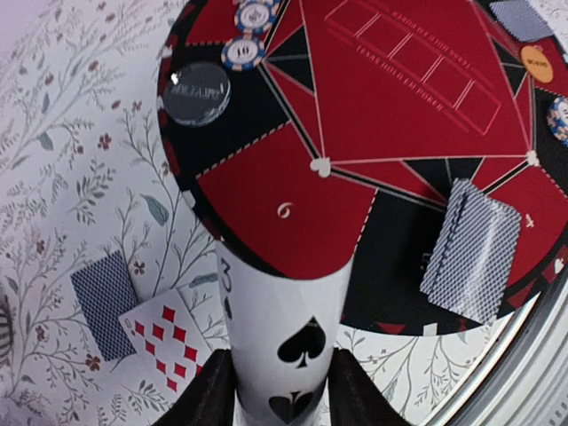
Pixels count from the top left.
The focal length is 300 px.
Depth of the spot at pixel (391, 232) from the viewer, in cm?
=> 21.6 centimeters
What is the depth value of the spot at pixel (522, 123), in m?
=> 0.221 meters
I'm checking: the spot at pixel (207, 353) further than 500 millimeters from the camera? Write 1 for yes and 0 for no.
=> 0
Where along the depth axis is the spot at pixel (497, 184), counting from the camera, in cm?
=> 21.5 centimeters
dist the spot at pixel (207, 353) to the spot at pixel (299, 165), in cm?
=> 16.3 centimeters
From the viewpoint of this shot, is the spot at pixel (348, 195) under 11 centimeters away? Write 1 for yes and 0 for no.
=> 0
